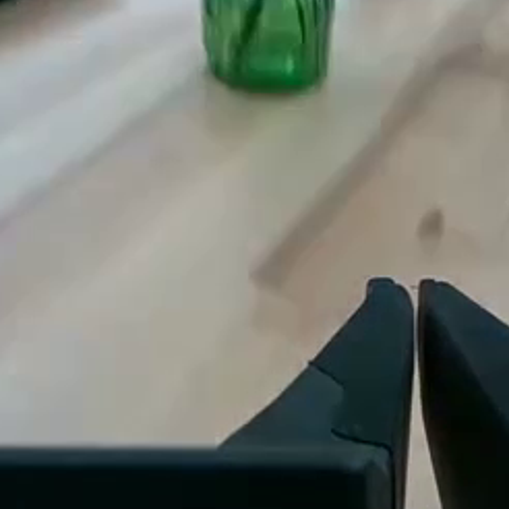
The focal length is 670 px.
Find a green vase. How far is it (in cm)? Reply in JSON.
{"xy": [276, 61], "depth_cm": 33.5}
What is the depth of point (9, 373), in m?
0.203
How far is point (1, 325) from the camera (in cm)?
21.6
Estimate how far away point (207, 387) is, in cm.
20.7
